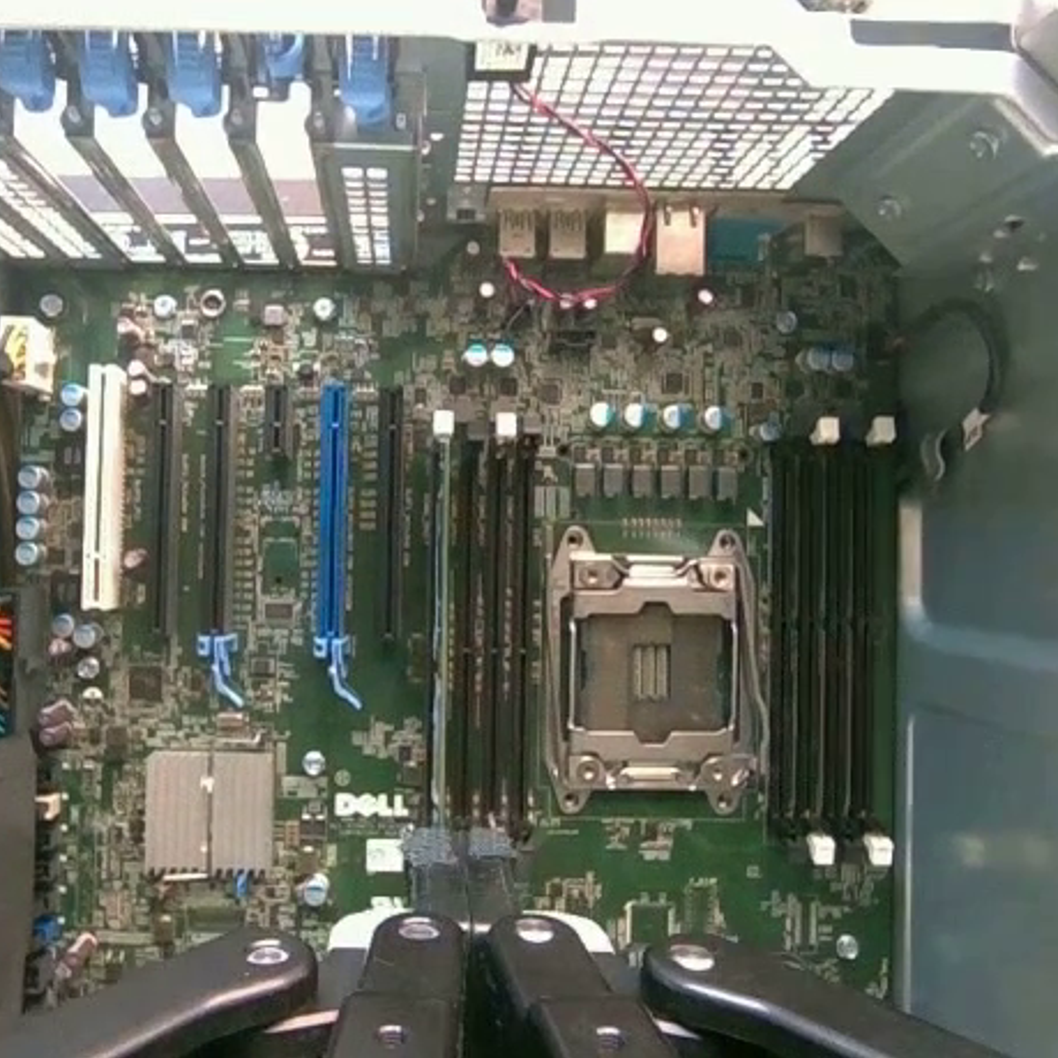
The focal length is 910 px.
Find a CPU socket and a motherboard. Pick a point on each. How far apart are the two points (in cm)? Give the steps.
CPU socket: at (655, 706), depth: about 33.0 cm
Motherboard: at (425, 554), depth: about 33.3 cm
Difference in the image plane: about 10.1 cm
Depth difference = 33.3 - 33.0 = 0.3 cm
Distance = sqrt(difference in the image plane^2 + depth difference^2) = sqrt(10.1^2 + 0.3^2) = 10.1 cm
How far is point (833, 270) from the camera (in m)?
0.340
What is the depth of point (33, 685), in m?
0.320
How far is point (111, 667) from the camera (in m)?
0.331
